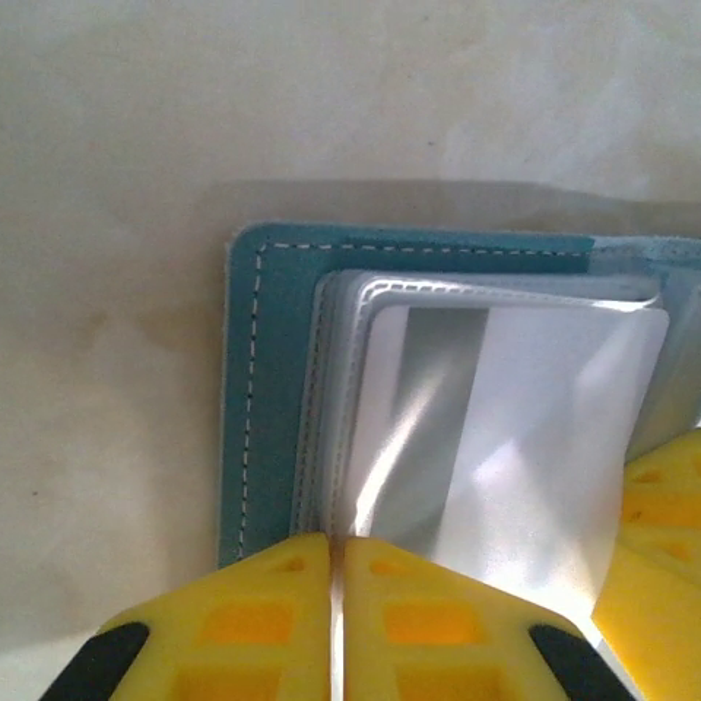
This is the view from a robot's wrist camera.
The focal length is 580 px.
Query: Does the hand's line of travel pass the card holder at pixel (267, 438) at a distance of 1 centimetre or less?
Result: No.
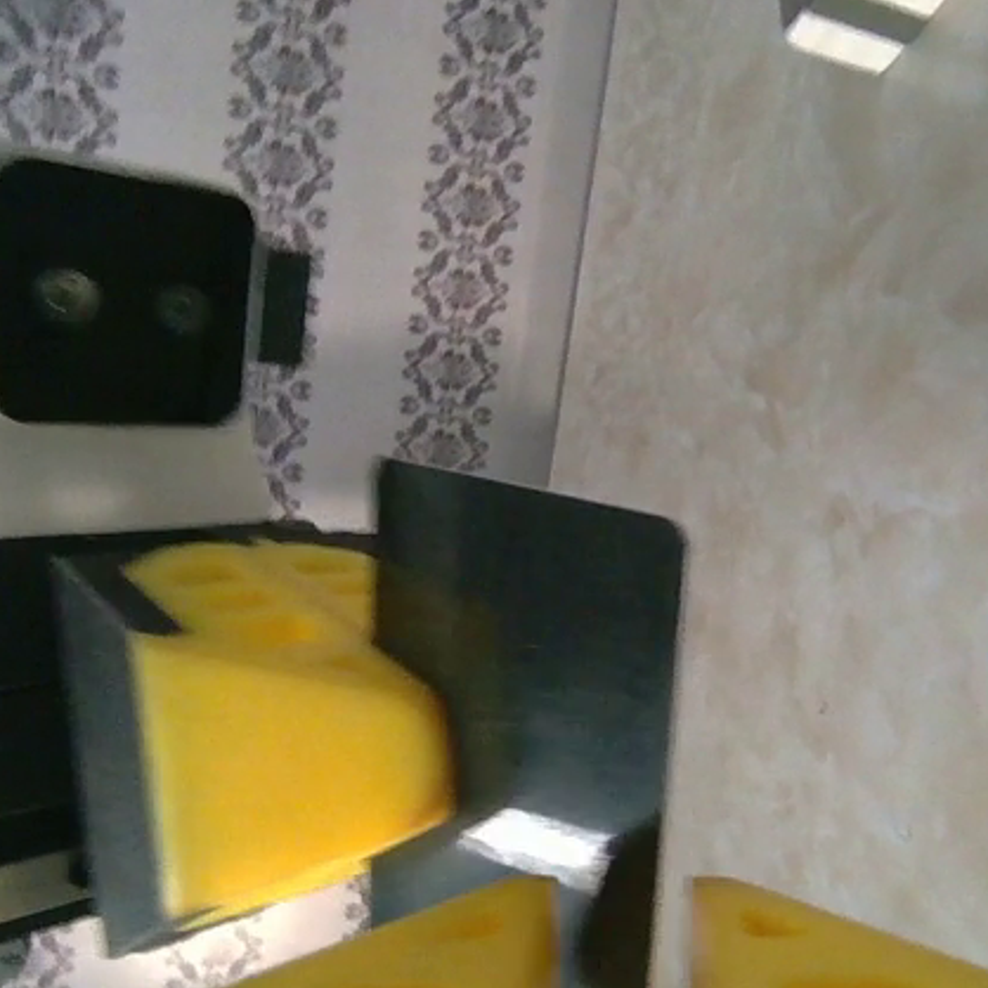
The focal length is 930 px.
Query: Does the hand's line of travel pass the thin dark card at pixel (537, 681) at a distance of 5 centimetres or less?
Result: Yes.
